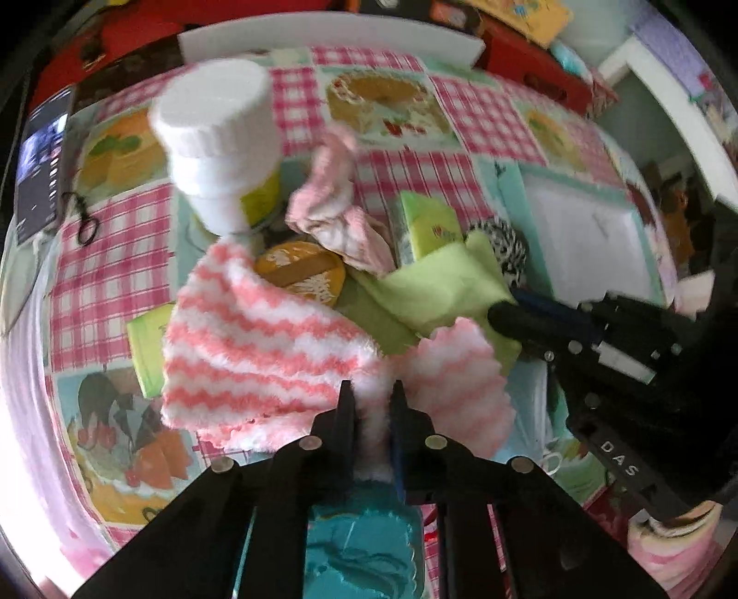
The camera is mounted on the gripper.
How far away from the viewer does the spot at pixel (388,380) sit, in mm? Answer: Somewhere near 111 mm.
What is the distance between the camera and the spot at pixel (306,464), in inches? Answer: Maybe 2.7 in.
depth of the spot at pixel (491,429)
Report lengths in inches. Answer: Around 4.4 in.
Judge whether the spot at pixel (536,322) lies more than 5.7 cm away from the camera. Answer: Yes
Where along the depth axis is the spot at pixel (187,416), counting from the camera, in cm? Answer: That's 9.8 cm.
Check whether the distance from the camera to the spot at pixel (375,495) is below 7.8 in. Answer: Yes
